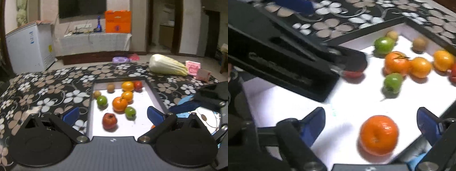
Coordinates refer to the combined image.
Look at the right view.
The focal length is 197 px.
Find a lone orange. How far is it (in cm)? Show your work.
Pixel: (379, 135)
Endpoints: (358, 136), (398, 136)
Span in pixels = 398 - 358 = 40 px
Real span ≈ 3.9 cm
Depth = focal length × real span / span in pixels = 197 × 3.9 / 40 = 19.2 cm
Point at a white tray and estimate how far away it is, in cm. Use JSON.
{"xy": [442, 95], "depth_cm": 27.8}
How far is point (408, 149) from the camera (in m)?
0.17
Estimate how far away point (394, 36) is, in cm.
34.4
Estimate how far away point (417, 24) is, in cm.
35.3
